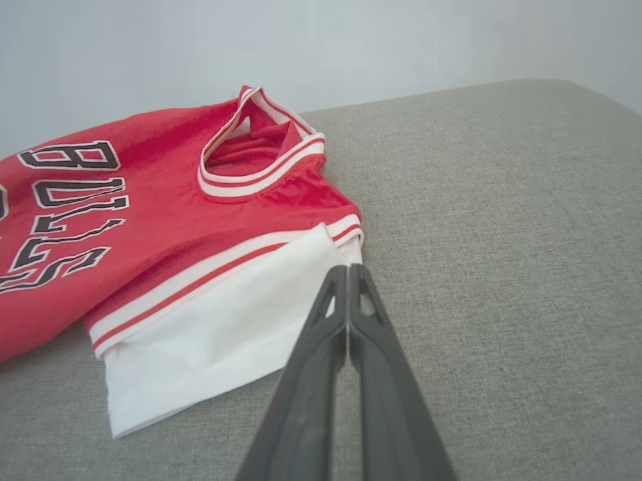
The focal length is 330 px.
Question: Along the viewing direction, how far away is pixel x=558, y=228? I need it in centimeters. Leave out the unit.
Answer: 18.3

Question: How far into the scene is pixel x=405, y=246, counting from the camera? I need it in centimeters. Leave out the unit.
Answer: 19.6

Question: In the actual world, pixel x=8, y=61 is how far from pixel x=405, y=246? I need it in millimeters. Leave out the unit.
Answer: 738

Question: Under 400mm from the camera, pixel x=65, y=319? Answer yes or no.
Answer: Yes.

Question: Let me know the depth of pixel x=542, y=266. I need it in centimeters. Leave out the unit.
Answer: 16.6

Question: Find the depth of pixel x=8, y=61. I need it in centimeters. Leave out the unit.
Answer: 58.0

